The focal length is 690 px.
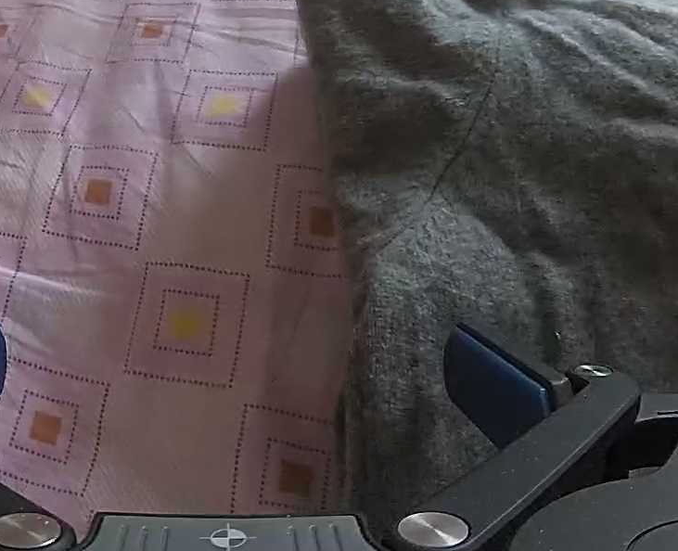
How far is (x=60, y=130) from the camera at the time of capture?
24.2cm

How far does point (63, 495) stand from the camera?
18.2 cm

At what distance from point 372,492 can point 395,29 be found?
0.13m

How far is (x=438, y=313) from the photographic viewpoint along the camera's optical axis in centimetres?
15.8

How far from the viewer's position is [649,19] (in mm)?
206

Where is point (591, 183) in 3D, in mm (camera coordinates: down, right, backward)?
(-23, 71, -182)

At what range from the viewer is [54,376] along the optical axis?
0.20m

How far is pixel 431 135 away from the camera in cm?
18.9

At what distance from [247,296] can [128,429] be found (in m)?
0.05

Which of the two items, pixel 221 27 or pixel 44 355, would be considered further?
pixel 221 27

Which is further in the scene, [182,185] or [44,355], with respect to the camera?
[182,185]

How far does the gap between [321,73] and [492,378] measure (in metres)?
0.12

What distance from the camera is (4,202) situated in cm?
22.5

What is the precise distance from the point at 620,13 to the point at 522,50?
44mm

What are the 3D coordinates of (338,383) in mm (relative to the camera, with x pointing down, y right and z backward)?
(31, 0, -197)

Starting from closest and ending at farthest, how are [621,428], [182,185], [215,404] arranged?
1. [621,428]
2. [215,404]
3. [182,185]

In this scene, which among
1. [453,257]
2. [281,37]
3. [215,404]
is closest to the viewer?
[453,257]

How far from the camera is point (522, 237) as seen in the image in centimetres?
17.9

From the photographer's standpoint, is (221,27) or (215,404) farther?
(221,27)

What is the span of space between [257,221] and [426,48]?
7.6 cm

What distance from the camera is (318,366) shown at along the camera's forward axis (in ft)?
0.65

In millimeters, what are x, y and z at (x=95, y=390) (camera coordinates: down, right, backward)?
(36, -72, -197)

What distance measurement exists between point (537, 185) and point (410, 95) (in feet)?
0.14
